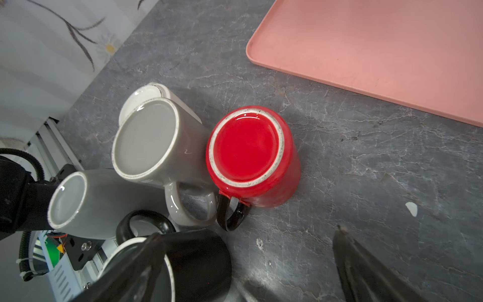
Does the right half of the photo contain more or less of the black handle near <148, 216> than the left half?
less
If you read the photo like a line of Hebrew text, does the mug near <93, 199> come before or after the middle?
after
If the image were mistakenly rotated 180 degrees, which side of centre would the mug near <93, 199> land on, right or left?
right
Would a rule saying the gripper must be to the left of the black handle near <148, 216>, in the camera's view, be satisfied?
no
